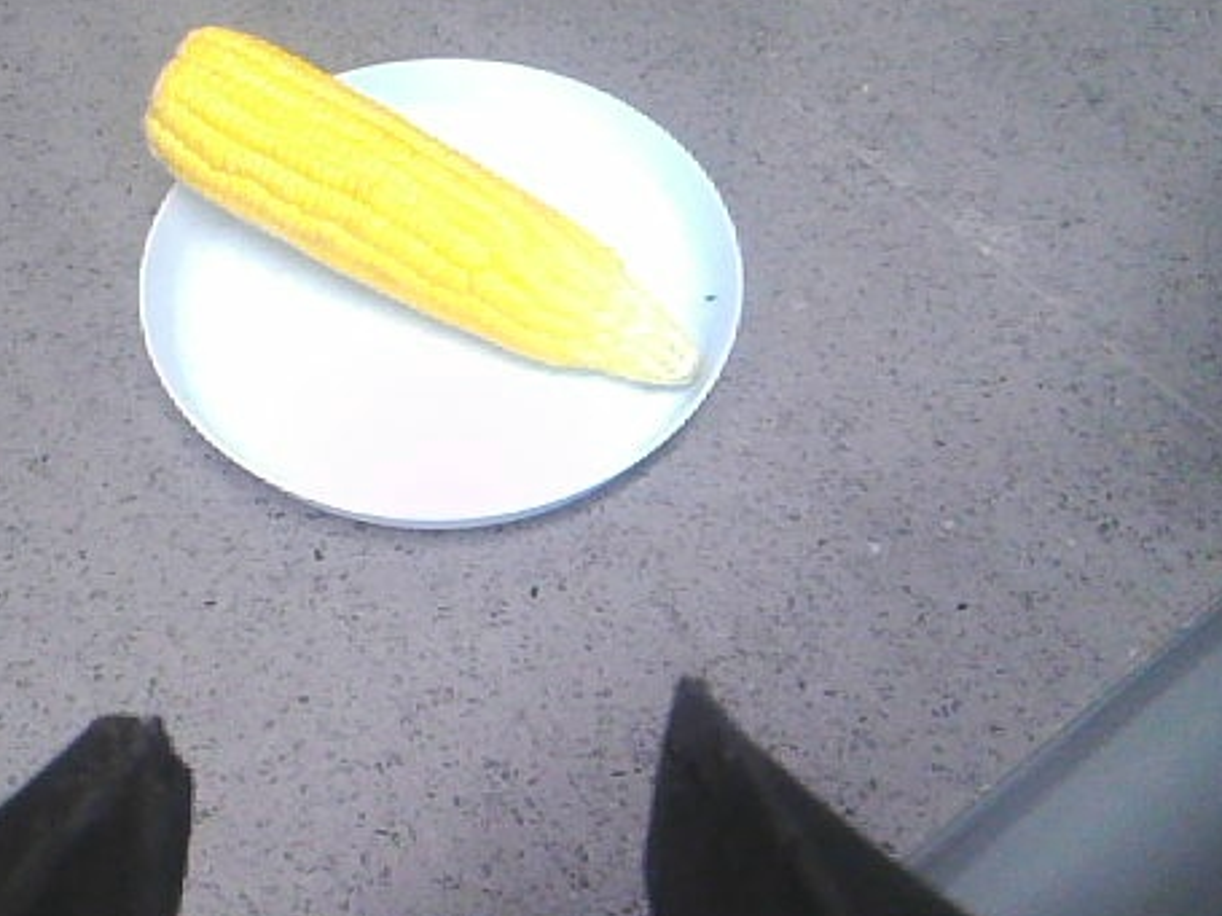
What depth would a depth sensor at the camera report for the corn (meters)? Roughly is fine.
0.38 m.
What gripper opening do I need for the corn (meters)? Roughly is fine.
0.05 m.
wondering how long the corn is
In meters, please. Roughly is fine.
0.18 m.
